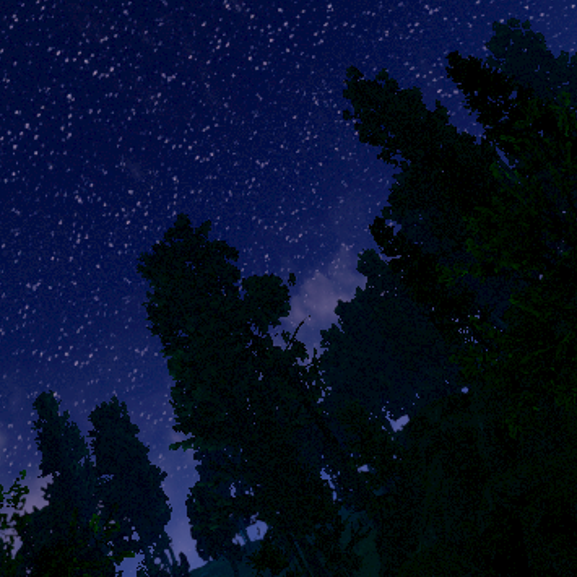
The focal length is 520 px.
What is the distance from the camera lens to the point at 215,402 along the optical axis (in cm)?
8074

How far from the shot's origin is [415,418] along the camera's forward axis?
44860 millimetres

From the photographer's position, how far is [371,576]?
76.0 m

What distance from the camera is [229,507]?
264 ft

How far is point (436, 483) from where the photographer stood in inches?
1475

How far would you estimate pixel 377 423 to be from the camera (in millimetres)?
63352

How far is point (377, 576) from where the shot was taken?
74.5 meters
